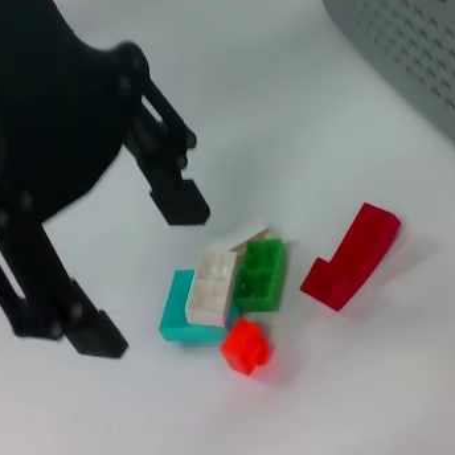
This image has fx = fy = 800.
> What width must the gripper clear to close on the green block located at [261, 273]?
approximately 19 mm
> How wide do my fingers need to spread to hold the small red block located at [248, 344]?
approximately 19 mm
> If you stretched a string from the white block located at [218, 283] straight to the green block located at [261, 273], how long would it be?
approximately 21 mm
> The small red block located at [248, 344] is how far from the camera?
approximately 313 mm
